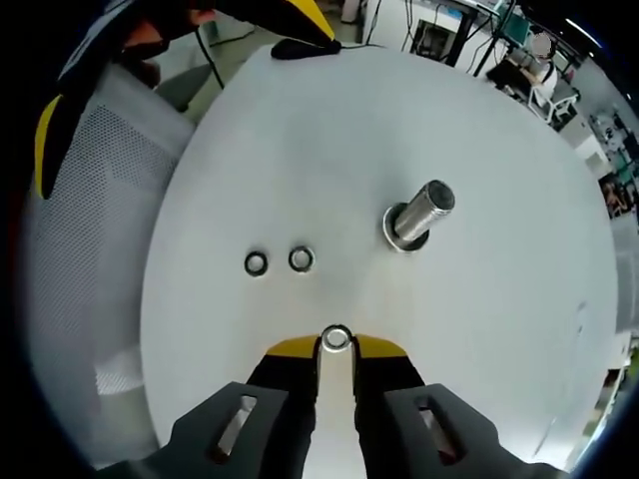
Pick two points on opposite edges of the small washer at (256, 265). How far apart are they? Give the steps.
Physical span ≈ 1.9 cm
Endpoints: (256, 250), (256, 276)
Span in pixels = 276 - 250 = 26 px
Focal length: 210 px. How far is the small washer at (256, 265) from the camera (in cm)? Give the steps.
Depth = focal length × physical span / span in pixels = 210 × 1.9 / 26 = 15.3 cm
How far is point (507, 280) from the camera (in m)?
0.146
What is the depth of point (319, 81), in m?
0.210
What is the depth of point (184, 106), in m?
0.665
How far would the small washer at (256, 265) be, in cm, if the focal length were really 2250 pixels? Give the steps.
Depth = focal length × physical span / span in pixels = 2250 × 1.9 / 26 = 164.4 cm
